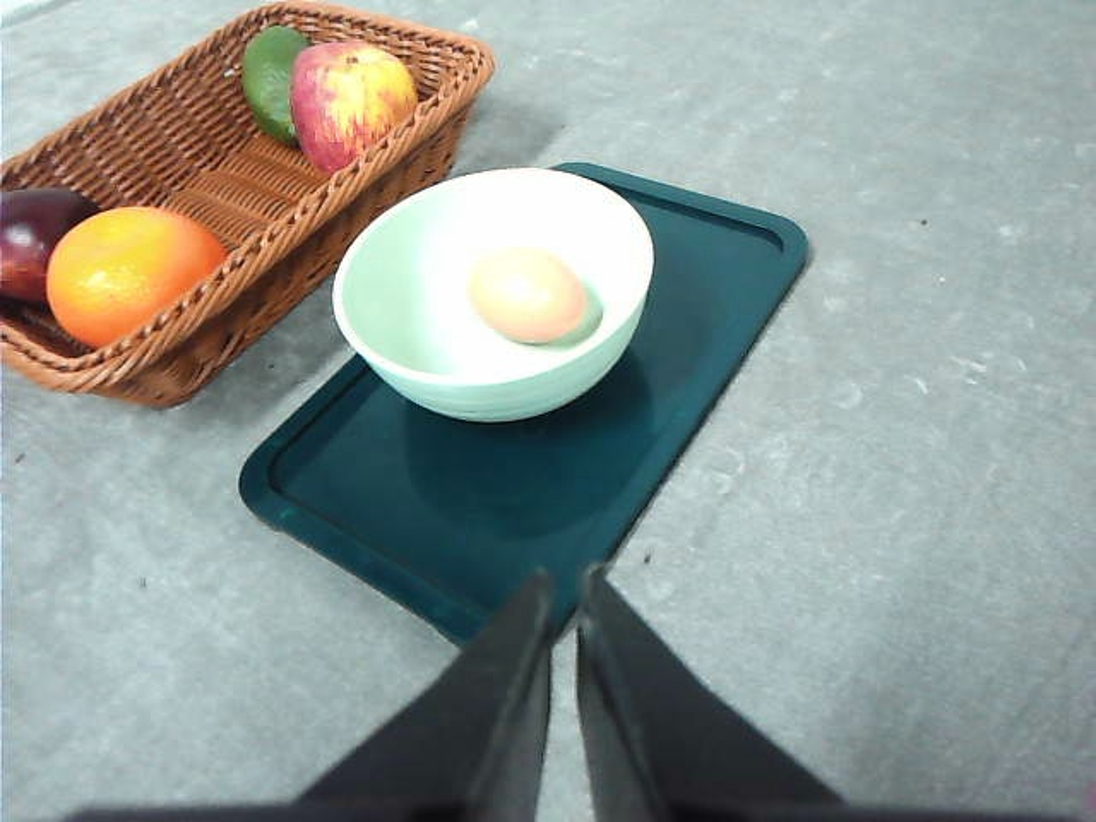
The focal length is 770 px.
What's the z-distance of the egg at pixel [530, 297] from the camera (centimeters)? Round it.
34 centimeters.
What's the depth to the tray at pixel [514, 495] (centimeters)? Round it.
32 centimeters.
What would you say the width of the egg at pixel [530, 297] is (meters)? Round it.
0.06 meters.
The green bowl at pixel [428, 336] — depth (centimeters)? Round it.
36 centimeters.
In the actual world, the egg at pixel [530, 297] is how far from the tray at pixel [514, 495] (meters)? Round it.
0.09 meters.
